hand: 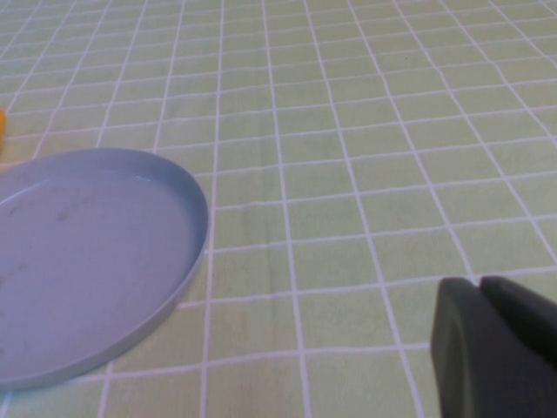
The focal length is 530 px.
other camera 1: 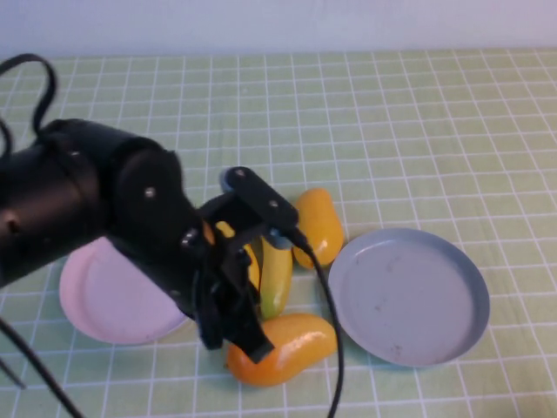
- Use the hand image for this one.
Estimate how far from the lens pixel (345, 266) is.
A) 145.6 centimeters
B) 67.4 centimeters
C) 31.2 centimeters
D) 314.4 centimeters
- C
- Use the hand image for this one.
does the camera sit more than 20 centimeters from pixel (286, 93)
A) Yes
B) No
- A
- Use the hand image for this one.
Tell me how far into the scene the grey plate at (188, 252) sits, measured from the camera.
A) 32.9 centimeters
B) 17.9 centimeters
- A
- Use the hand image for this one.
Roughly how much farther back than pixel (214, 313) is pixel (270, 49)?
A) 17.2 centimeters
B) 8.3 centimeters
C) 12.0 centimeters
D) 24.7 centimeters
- D
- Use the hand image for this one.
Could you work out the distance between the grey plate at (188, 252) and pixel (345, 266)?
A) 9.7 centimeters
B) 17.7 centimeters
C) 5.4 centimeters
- A
